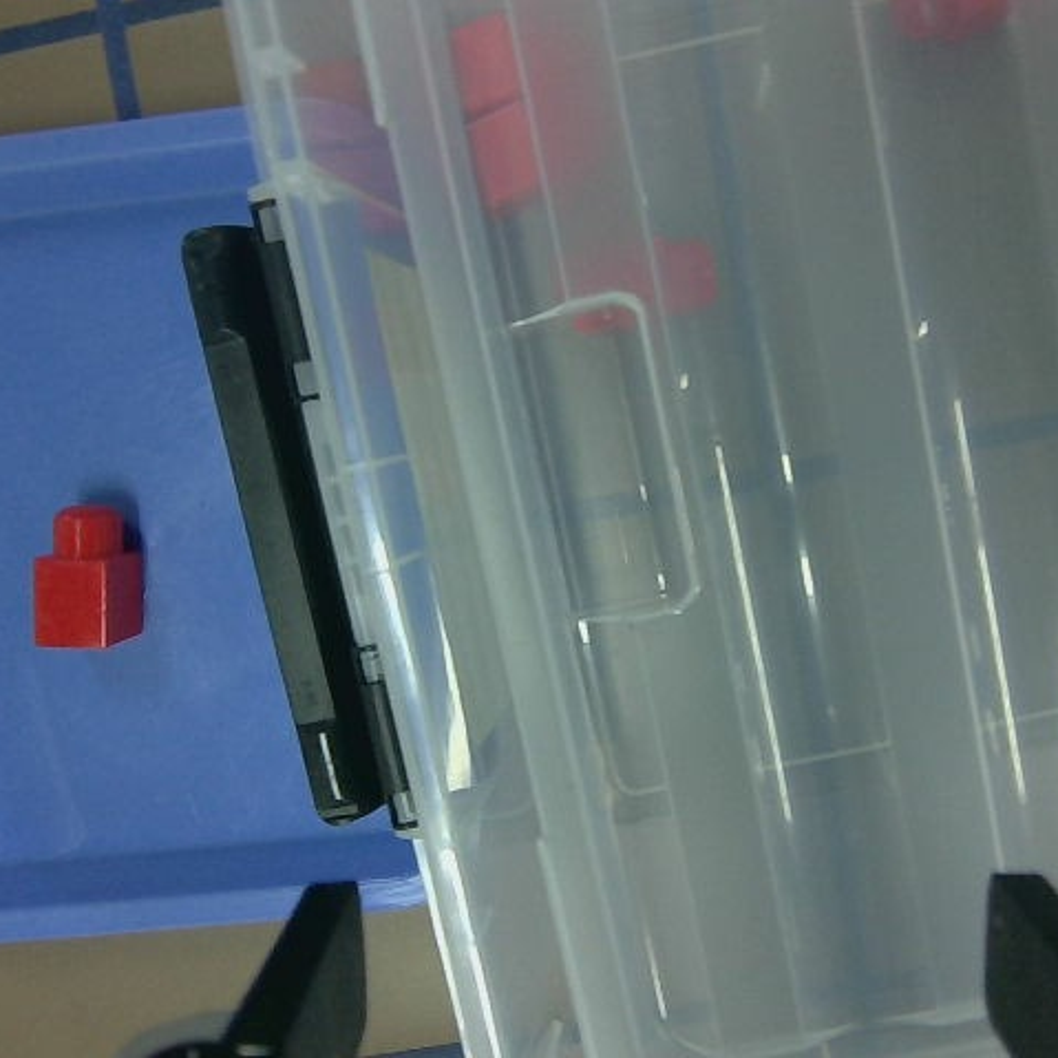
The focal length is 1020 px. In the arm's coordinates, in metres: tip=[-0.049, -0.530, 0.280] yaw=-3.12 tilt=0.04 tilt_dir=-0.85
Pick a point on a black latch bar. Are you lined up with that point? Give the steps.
Black latch bar: pixel (283, 575)
Going straight down, the gripper lands at: (638, 608)
Gap right in the image ≈ -0.104 m
Gap up in the image ≈ 0.035 m
Image right, in the arm's axes = (cos(yaw), sin(yaw)) = (cos(-3.12), sin(-3.12)) = (-1.000, -0.022)
Image up, in the arm's axes = (-sin(yaw), cos(yaw)) = (0.022, -1.000)
Move = gap right × image right + gap up × image up = -0.104 × (-1.000, -0.022) + 0.035 × (0.022, -1.000) = (0.105, -0.033) m
Target = tip + move = (-0.049, -0.530) + (0.105, -0.033) = (0.056, -0.563) m
Distance to move = √(0.105² + (-0.033)²) = 0.110 m
Lined up (within 0.02 m)? 0.110 ≥ 0.02, so no
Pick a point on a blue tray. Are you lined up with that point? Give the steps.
Blue tray: pixel (7, 328)
Going straight down, the gripper lands at: (638, 608)
Gap right in the image ≈ -0.267 m
Gap up in the image ≈ 0.127 m
Image right, in the arm's axes = (cos(yaw), sin(yaw)) = (cos(-3.12), sin(-3.12)) = (-1.000, -0.022)
Image up, in the arm's axes = (-sin(yaw), cos(yaw)) = (0.022, -1.000)
Move = gap right × image right + gap up × image up = -0.267 × (-1.000, -0.022) + 0.127 × (0.022, -1.000) = (0.270, -0.121) m
Target = tip + move = (-0.049, -0.530) + (0.270, -0.121) = (0.221, -0.651) m
Distance to move = √(0.270² + (-0.121)²) = 0.296 m
Lined up (within 0.02 m)? 0.296 ≥ 0.02, so no
